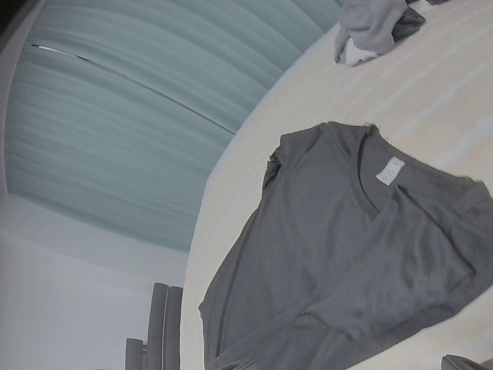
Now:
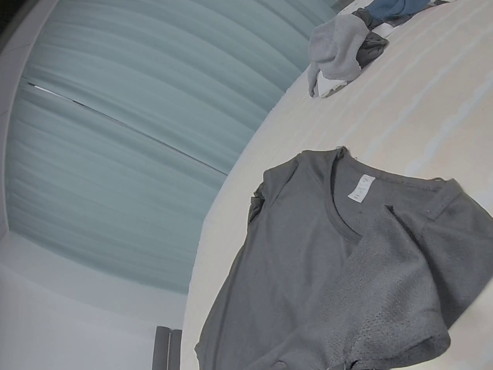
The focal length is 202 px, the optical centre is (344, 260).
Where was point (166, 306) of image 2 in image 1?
[165, 263]
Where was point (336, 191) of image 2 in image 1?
[363, 168]
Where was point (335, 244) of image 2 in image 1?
[360, 221]
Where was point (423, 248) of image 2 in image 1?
[447, 239]
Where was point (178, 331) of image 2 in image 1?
[177, 289]
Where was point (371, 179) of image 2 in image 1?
[401, 163]
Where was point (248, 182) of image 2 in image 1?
[257, 144]
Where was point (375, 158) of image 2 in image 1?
[406, 143]
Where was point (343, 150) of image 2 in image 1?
[373, 128]
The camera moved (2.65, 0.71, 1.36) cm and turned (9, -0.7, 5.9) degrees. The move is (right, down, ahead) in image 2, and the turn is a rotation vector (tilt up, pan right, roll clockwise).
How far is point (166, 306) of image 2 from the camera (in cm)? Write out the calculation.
Same point in image 1: (165, 263)
Lens distortion: too large to triangulate
Depth ≈ 185.6 cm
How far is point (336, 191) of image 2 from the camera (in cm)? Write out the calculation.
Same point in image 1: (363, 168)
Lens distortion: too large to triangulate
Depth ≈ 23.7 cm
